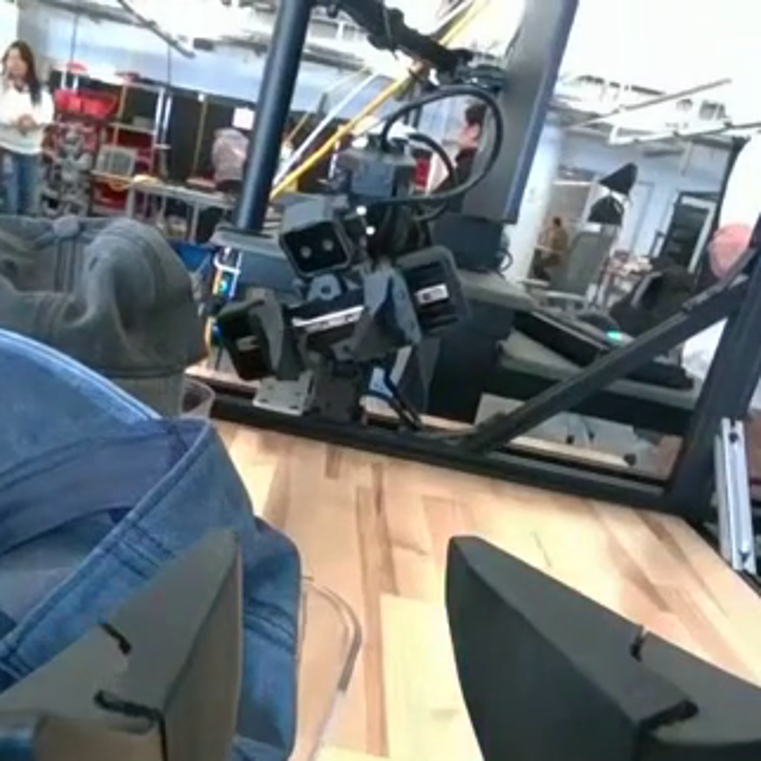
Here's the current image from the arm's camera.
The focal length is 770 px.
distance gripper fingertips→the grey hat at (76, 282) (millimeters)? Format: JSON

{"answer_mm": 405}

